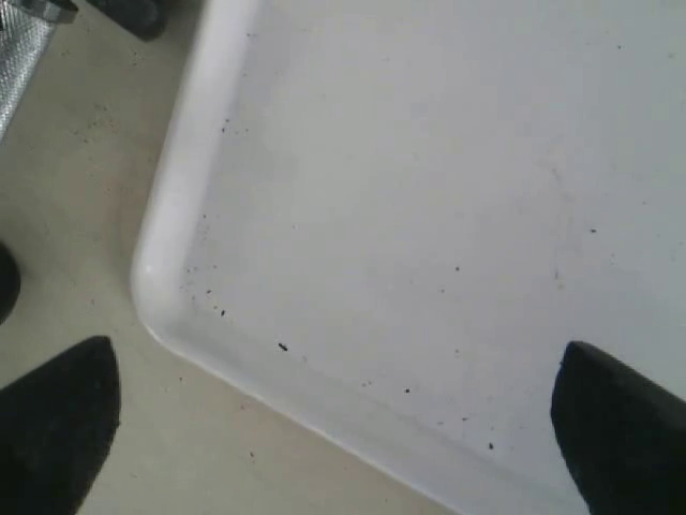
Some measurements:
point column 377, row 480 distance to camera: 20.3 cm
point column 473, row 438 z distance from camera: 18.9 cm
point-to-point distance point column 377, row 480–point column 159, row 321: 11.5 cm
more distant of point column 334, row 343 / point column 555, row 306: point column 334, row 343
point column 637, row 348 distance from lens: 16.8 cm
point column 140, row 335 camera depth: 24.4 cm
point column 159, row 321 distance to camera: 23.7 cm
spatial distance point column 140, row 335 to point column 637, row 348: 20.1 cm
